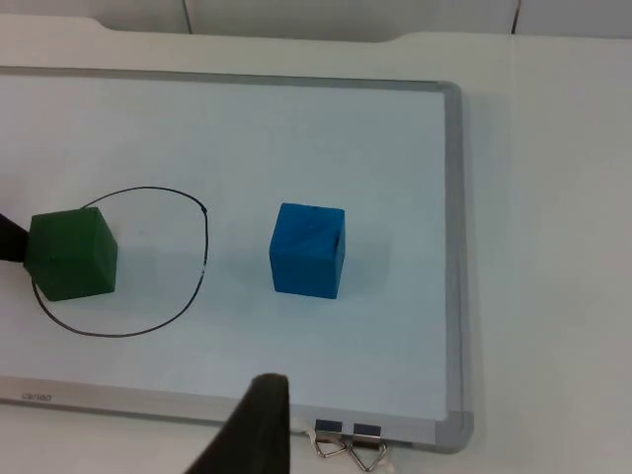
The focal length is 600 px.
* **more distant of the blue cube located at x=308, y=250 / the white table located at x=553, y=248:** white table
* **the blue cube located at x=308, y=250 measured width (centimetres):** 5.8
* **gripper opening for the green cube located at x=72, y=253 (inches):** 3.0
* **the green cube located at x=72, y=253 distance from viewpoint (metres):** 0.439
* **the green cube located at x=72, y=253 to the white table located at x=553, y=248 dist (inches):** 14.7
